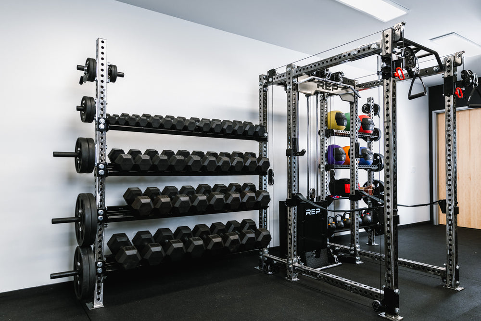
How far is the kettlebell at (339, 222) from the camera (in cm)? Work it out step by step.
Opposite edges: (338, 214), (340, 229)
True span ≈ 17.8 cm
Span in pixels = √((340 − 338)² + (229 − 214)²) = 15 px
Focal length ≈ 320 px
Depth = focal length × true span ÷ span in pixels = 320 × 17.8 ÷ 15 = 379.7 cm
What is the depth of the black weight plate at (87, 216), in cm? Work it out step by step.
Opposite edges: (85, 193), (87, 246)
True span ≈ 36.3 cm
Span in pixels = √((87 − 85)² + (246 − 193)²) = 53 px
Depth = focal length × true span ÷ span in pixels = 320 × 36.3 ÷ 53 = 219.2 cm
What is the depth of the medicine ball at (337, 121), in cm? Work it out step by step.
Opposite edges: (327, 120), (347, 120)
True span ≈ 23.3 cm
Span in pixels = 347 − 327 = 20 px
Depth = focal length × true span ÷ span in pixels = 320 × 23.3 ÷ 20 = 372.8 cm
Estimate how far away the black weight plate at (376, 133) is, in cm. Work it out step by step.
Opposite edges: (375, 127), (377, 141)
True span ≈ 17.7 cm
Span in pixels = √((377 − 375)² + (141 − 127)²) = 14 px
Depth = focal length × true span ÷ span in pixels = 320 × 17.7 ÷ 14 = 404.6 cm
